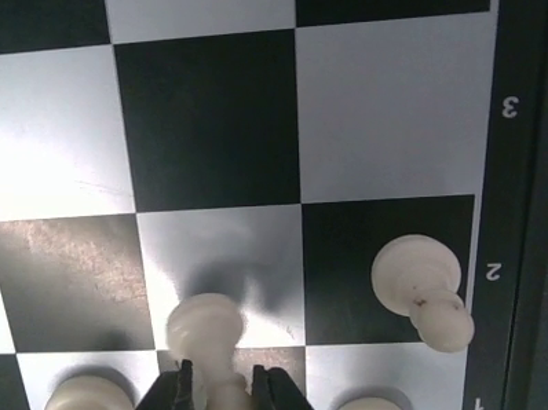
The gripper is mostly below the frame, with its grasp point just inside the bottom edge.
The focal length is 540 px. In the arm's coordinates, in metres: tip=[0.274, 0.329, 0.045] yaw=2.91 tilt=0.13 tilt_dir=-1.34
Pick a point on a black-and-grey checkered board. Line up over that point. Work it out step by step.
Black-and-grey checkered board: pixel (176, 88)
Going straight down, the gripper lands at: (222, 395)
Gap right in the image: about -0.008 m
Gap up in the image: about 0.052 m
Image right, in the arm's axes = (cos(yaw), sin(yaw)) = (cos(2.91), sin(2.91)) = (-0.973, 0.230)
Image up, in the arm's axes = (-sin(yaw), cos(yaw)) = (-0.230, -0.973)
Move = gap right * image right + gap up * image up = -0.008 * (-0.973, 0.230) + 0.052 * (-0.230, -0.973) = (-0.004, -0.052) m
Goal = tip + move = (0.274, 0.329) + (-0.004, -0.052) = (0.270, 0.277) m
Distance to move = sqrt((-0.004)^2 + (-0.052)^2) = 0.052 m
Lined up already (within 0.02 m)? 0.052 >= 0.02, so no
